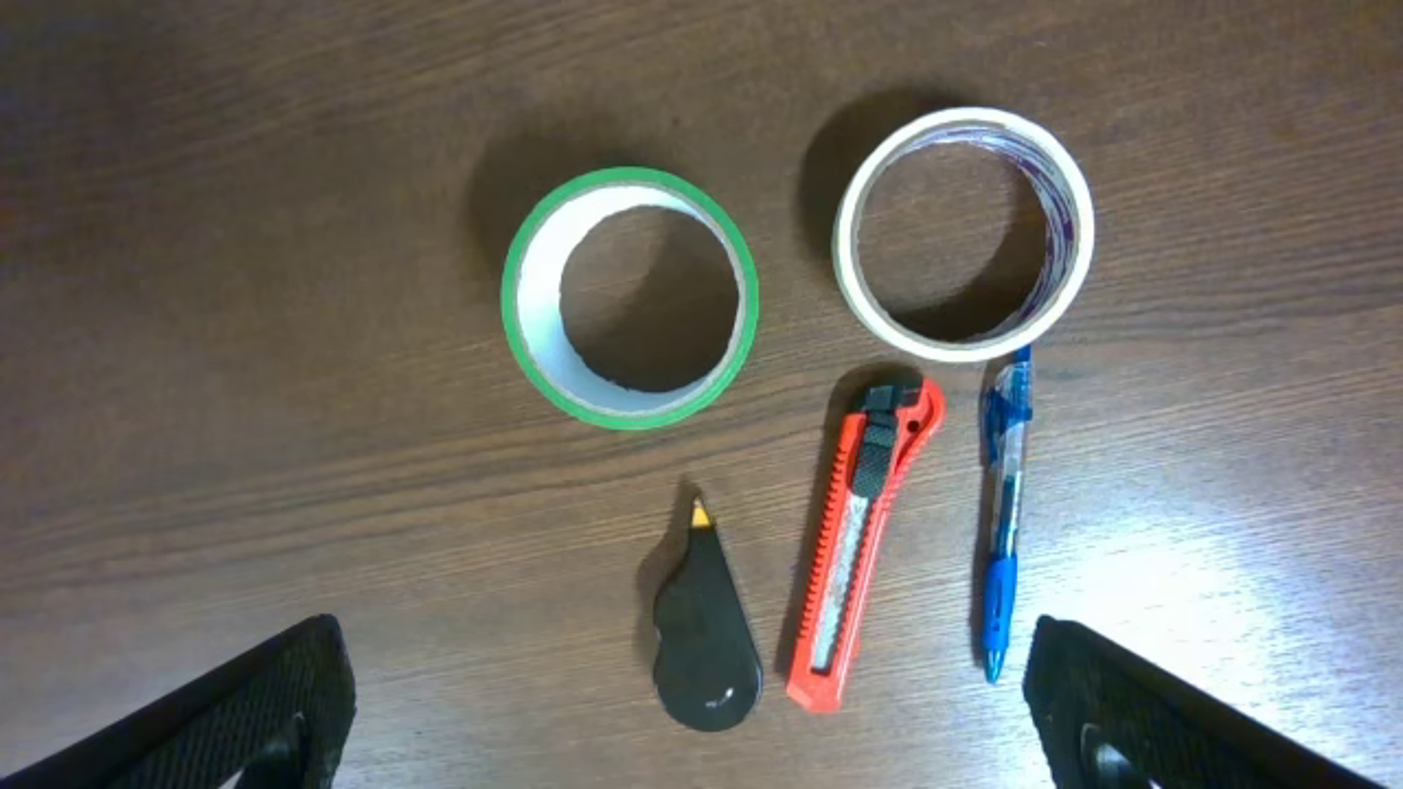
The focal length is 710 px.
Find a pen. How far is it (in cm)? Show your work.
Pixel: (1011, 395)
Edge pixels: (1006, 656), (1008, 365)
Apparent size = sqrt((1008 - 1006)^2 + (656 - 365)^2) = 291 px
Physical size ≈ 12.0 cm
Distance from the camera = focal length * physical size / apparent size = 710 * 12.0 / 291 = 29.3 cm
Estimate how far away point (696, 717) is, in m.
0.296
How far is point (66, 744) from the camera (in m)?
0.349
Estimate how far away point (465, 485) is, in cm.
31.2
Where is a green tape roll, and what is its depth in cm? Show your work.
Pixel: (610, 189)
Edge pixels: (630, 167), (630, 428)
Apparent size = 428 - 167 = 261 px
Physical size ≈ 8.9 cm
Distance from the camera = focal length * physical size / apparent size = 710 * 8.9 / 261 = 24.2 cm
